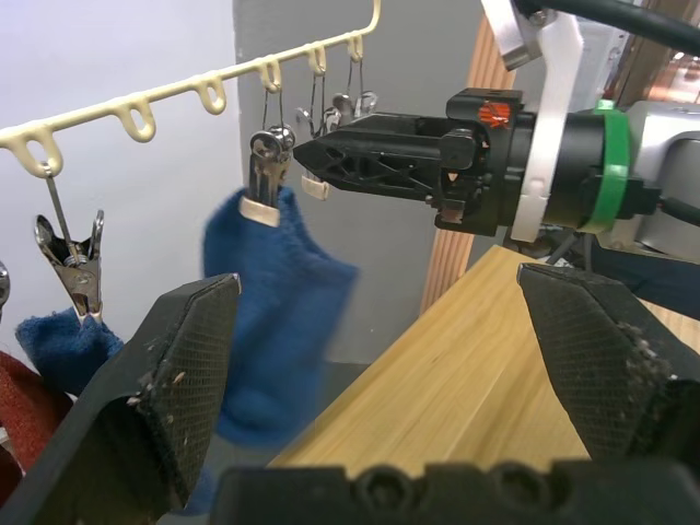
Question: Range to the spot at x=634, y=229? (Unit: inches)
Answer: 7.0 inches

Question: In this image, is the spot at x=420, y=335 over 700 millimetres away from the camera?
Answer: no

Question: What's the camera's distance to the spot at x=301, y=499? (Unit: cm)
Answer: 5.2 centimetres

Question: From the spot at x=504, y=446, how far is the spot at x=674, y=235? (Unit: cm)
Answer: 22.0 centimetres

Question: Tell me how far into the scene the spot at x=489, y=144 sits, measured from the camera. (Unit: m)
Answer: 0.176 metres

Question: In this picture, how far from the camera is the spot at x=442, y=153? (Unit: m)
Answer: 0.172 metres

